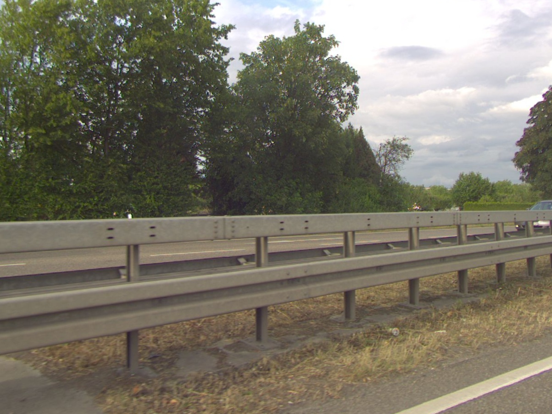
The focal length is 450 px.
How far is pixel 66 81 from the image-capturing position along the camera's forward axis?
658 inches

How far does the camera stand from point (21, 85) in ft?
48.0

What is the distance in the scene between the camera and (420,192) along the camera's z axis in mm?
75912

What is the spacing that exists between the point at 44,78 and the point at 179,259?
45.9 feet

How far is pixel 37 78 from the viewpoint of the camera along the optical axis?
14717 mm

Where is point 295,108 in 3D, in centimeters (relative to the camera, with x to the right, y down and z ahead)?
(106, -548, 2624)

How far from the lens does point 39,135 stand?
14627 mm

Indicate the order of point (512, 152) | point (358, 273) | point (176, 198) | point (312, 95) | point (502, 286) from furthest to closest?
1. point (512, 152)
2. point (312, 95)
3. point (176, 198)
4. point (502, 286)
5. point (358, 273)

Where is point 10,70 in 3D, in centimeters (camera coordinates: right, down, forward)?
(-913, -449, 1447)

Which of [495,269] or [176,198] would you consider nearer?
[495,269]

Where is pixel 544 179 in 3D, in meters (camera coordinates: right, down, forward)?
(24.06, -2.45, 44.01)

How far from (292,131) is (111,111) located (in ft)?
28.2

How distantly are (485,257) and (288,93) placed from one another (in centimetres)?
1729

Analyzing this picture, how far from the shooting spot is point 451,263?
602 centimetres

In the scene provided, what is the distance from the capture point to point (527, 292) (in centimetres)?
718

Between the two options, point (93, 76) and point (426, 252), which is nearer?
point (426, 252)

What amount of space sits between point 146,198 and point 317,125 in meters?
9.45

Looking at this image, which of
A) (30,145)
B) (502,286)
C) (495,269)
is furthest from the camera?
(30,145)

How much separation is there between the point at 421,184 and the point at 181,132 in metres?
63.3

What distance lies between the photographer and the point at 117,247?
3378 mm

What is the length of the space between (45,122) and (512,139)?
4724cm

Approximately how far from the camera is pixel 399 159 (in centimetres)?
2891

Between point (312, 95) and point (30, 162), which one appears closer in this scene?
point (30, 162)
